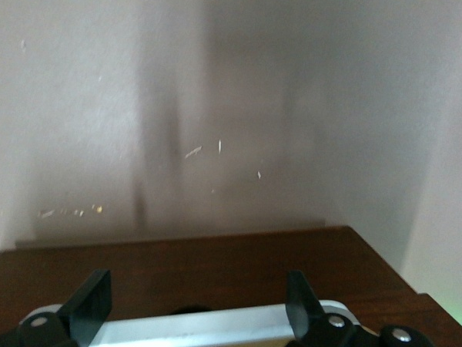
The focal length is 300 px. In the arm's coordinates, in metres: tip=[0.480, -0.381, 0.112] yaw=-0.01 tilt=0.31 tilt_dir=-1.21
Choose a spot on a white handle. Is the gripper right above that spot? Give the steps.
White handle: pixel (199, 325)
Going straight down, the gripper lands at: (191, 185)
Gap right in the picture ≈ -0.002 m
Gap up in the picture ≈ -0.008 m
Picture right, in the arm's axes = (cos(yaw), sin(yaw)) = (cos(-0.01), sin(-0.01)) = (1.000, -0.010)
Picture up, in the arm's axes = (-sin(yaw), cos(yaw)) = (0.010, 1.000)
Move = gap right × picture right + gap up × picture up = -0.002 × (1.000, -0.010) + (-0.008) × (0.010, 1.000) = (-0.002, -0.008) m
New position = tip + move = (0.480, -0.381) + (-0.002, -0.008) = (0.478, -0.389) m
Distance to move = √((-0.002)² + (-0.008)²) = 0.008 m
Lined up (within 0.02 m)? 0.008 < 0.02, so yes
